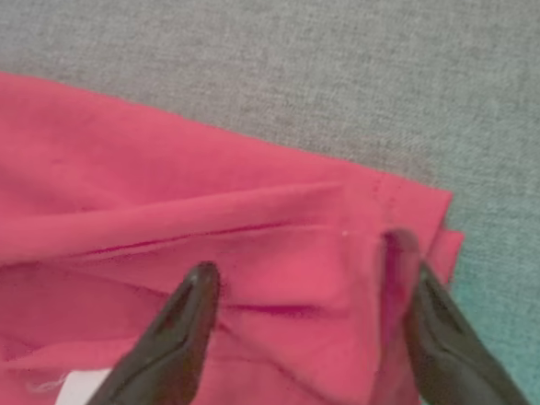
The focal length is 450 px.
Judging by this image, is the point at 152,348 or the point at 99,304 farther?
the point at 99,304

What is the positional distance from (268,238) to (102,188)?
0.052m

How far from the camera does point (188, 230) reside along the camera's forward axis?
11.4cm

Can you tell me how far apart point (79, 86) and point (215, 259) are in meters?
0.079

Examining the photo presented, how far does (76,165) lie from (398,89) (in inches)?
3.75

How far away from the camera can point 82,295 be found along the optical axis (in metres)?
0.127

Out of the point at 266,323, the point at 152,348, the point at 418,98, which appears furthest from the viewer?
the point at 418,98

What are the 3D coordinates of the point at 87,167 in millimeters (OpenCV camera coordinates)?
(-52, -10, 134)

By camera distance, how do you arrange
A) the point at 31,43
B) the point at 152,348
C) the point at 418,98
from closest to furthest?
1. the point at 152,348
2. the point at 418,98
3. the point at 31,43

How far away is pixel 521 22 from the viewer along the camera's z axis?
131mm

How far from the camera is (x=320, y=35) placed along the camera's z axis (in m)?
0.141

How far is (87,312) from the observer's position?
0.127 m

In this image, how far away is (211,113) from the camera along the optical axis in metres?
0.141

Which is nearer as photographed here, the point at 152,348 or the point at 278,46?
the point at 152,348

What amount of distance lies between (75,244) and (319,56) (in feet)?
0.287

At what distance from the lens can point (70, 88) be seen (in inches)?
5.51

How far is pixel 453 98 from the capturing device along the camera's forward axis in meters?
0.128

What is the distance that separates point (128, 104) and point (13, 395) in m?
0.089

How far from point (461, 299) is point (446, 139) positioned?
0.146 feet

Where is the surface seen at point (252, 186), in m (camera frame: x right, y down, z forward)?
(-0.005, -0.004, 0.122)

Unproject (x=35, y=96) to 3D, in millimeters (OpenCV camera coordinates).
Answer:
(-69, -31, 140)

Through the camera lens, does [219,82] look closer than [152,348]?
No

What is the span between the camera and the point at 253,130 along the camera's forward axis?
13.7cm
